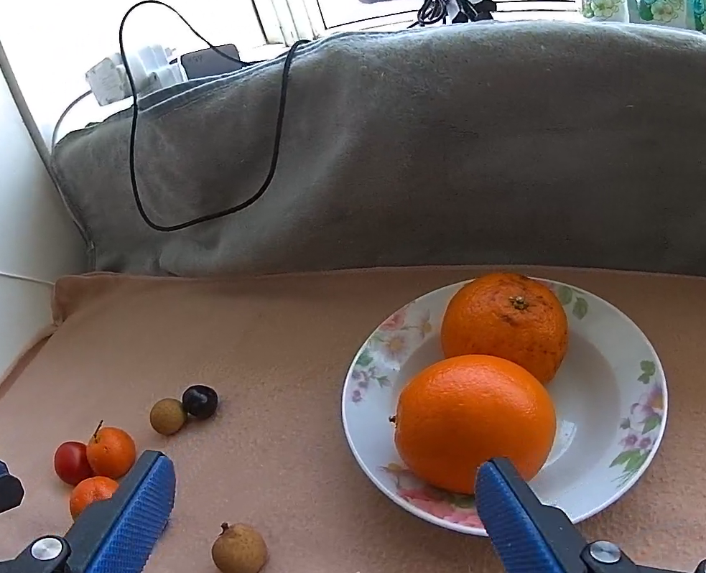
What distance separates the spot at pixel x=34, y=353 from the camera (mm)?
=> 430 mm
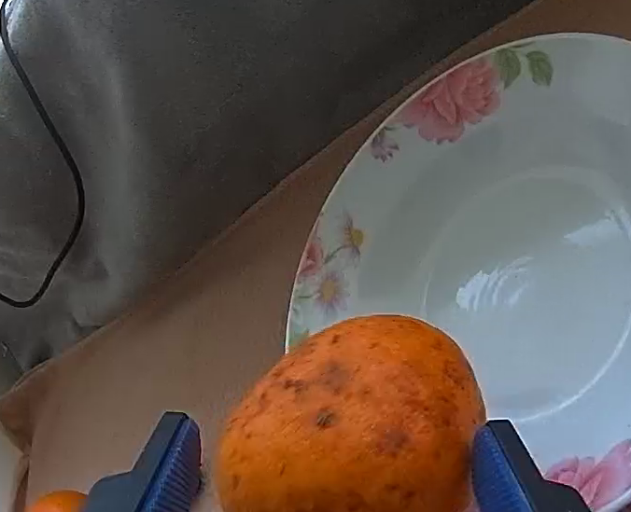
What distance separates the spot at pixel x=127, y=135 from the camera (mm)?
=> 278 mm
